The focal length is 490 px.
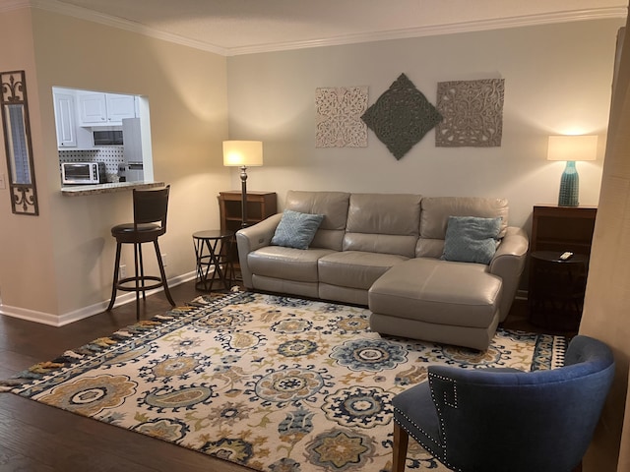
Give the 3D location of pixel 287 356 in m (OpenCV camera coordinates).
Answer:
(-0.19, 0.84, 3.43)

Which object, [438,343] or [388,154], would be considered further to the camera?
[388,154]

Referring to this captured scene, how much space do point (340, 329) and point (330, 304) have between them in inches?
25.7

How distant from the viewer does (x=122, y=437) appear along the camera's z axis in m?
2.52

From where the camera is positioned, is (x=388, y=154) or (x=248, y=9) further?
(x=388, y=154)

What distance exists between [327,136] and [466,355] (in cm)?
285

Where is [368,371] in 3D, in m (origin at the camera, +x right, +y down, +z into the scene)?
(0.35, 0.87, 3.19)

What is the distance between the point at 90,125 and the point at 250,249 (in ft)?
10.2

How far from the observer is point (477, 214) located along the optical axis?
14.6 feet

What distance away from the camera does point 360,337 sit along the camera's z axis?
3.76 meters

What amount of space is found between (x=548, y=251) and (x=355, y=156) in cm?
210

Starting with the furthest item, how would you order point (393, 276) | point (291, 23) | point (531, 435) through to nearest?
1. point (291, 23)
2. point (393, 276)
3. point (531, 435)

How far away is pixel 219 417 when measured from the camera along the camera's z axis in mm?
2674

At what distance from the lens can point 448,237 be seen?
14.3 ft

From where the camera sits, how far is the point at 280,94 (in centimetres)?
552

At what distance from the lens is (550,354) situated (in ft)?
11.2

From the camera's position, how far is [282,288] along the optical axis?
4723 mm

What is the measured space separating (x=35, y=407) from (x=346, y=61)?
409 centimetres

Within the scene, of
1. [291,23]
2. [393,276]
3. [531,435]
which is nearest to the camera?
[531,435]

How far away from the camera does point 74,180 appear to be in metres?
6.36

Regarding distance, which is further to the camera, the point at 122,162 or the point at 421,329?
the point at 122,162

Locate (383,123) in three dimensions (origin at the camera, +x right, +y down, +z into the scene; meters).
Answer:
(0.70, -1.15, 5.04)

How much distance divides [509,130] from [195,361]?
3.41 metres
